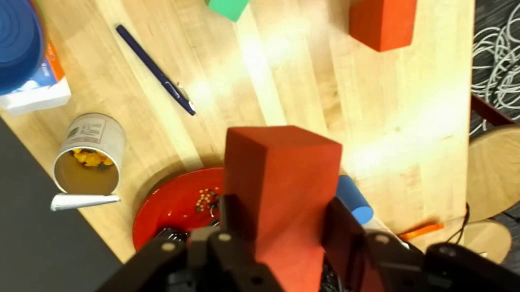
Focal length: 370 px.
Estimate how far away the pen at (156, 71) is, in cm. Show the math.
True size: about 13.9 cm
Edges: (116, 26), (195, 113)
Apparent size = sqrt((195 - 116)^2 + (113 - 26)^2) = 118 px
Distance = focal length * true size / apparent size = 370 * 13.9 / 118 = 43.6 cm
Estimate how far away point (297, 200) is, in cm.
15.1
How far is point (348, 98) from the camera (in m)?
0.511
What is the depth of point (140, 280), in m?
0.100
